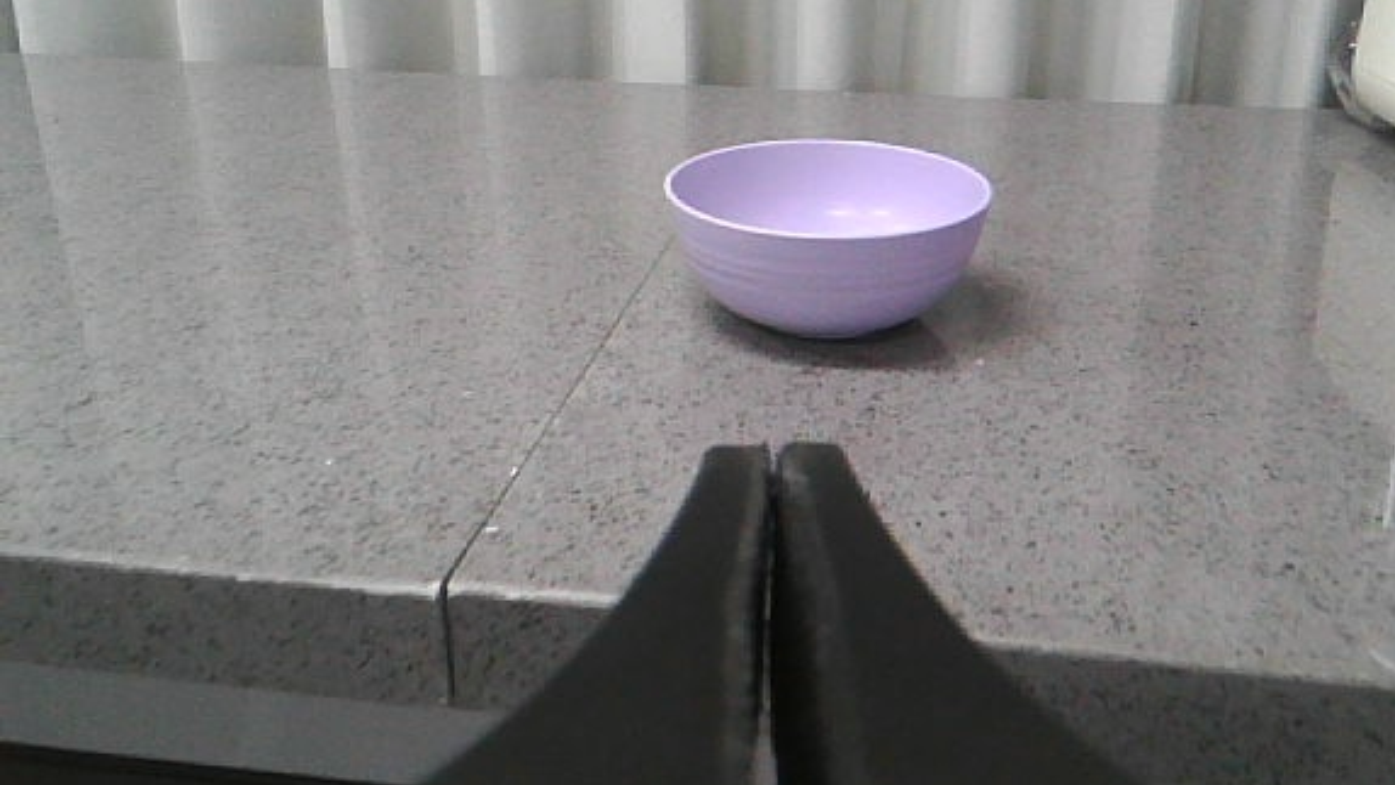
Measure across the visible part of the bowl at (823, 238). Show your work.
Actual span: about 11.5 cm
Opposite edges: (679, 238), (978, 238)
Apparent span = 978 - 679 = 299 px
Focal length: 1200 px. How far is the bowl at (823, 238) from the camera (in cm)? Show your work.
Distance from the camera = focal length * actual span / apparent span = 1200 * 11.5 / 299 = 46.2 cm
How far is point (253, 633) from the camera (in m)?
0.340
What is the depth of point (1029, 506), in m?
0.371
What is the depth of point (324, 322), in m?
0.497
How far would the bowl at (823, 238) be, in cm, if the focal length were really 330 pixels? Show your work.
Distance from the camera = focal length * actual span / apparent span = 330 * 11.5 / 299 = 12.7 cm
